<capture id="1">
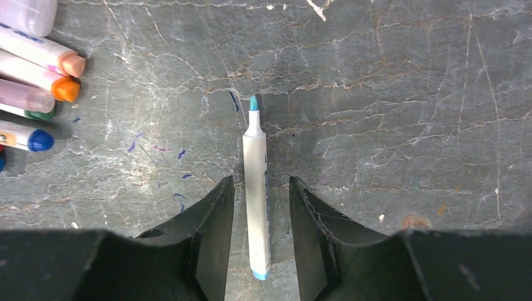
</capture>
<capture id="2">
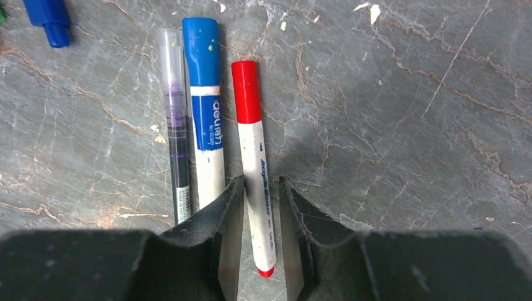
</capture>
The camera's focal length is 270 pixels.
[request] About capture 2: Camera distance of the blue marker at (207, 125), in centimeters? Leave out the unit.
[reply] 13.6
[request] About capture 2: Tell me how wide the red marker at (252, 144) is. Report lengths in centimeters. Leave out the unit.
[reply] 1.3
